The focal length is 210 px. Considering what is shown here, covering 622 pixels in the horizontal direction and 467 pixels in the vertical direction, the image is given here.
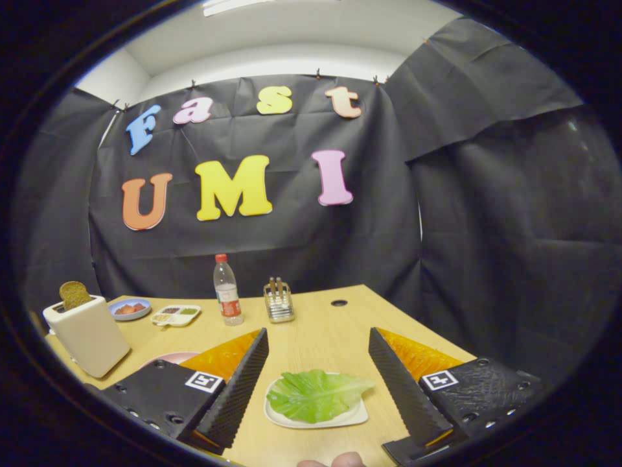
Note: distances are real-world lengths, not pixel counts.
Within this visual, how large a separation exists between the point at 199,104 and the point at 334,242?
3.854 ft

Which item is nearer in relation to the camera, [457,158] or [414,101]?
[457,158]

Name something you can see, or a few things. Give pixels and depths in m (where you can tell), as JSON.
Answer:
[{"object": "worktop", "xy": [319, 331], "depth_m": 0.460}, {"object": "leafy greens", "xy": [317, 394]}]

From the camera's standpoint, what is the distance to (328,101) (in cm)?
95.6

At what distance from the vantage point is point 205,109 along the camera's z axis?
837 mm

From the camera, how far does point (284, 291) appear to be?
0.55 metres

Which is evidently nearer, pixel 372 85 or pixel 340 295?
pixel 340 295

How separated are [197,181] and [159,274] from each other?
20.91 inches

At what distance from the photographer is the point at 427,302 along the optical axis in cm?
88.4

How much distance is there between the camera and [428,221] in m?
0.89

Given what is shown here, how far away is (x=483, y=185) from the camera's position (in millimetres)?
553

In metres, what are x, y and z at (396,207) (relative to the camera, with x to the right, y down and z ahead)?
(0.413, -0.149, 0.952)

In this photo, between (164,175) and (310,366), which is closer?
(310,366)

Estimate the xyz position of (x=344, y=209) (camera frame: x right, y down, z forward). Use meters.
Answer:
(0.155, -0.128, 0.967)

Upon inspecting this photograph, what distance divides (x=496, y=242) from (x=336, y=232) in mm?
698

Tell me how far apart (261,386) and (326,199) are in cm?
85.3

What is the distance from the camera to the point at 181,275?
2.649 ft

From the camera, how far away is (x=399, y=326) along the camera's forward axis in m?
0.43
